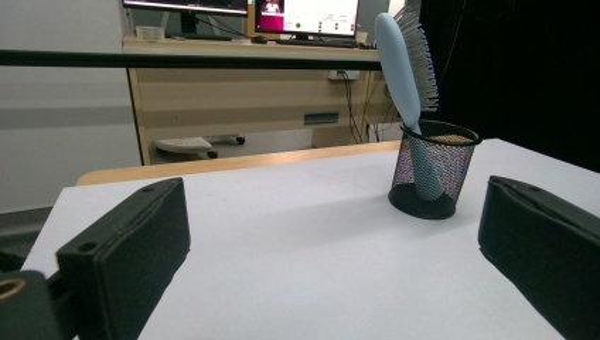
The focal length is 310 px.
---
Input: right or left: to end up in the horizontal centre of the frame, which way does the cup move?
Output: left
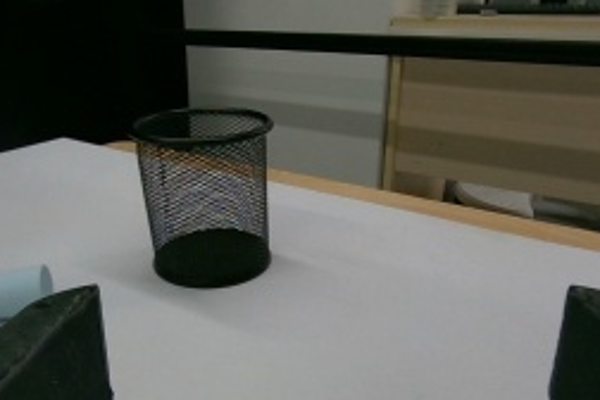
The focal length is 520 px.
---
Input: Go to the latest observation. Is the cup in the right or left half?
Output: left
